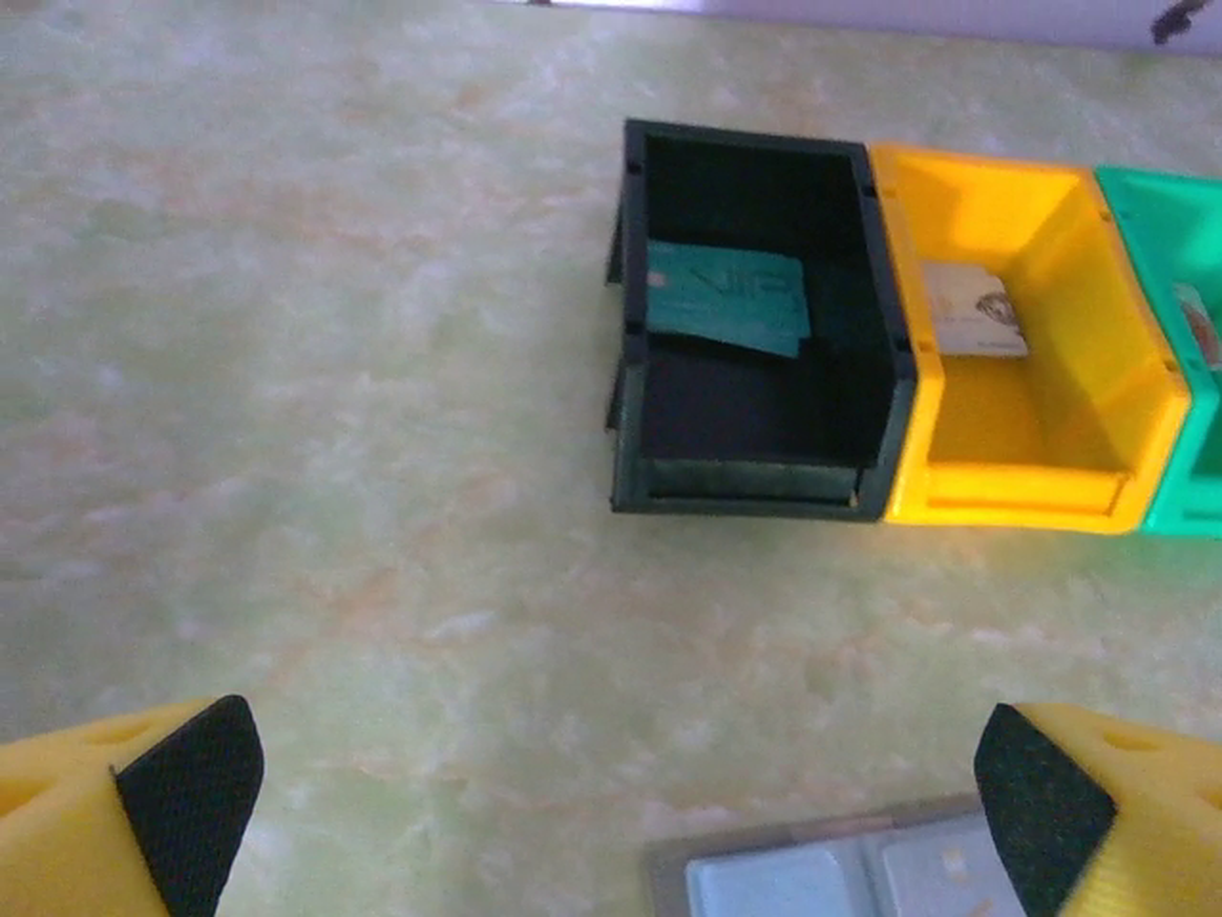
1. camera to the orange-yellow plastic bin near [1054, 438] distance pls
A. 673 millimetres
B. 380 millimetres
C. 214 millimetres
B
2. how wide would u say the black plastic bin near [728, 430] is
A. 47 millimetres
B. 29 millimetres
C. 119 millimetres
D. 75 millimetres
C
3. Could you estimate how far the black plastic bin near [728, 430] is from the camera?
A. 198 millimetres
B. 106 millimetres
C. 366 millimetres
D. 57 millimetres
C
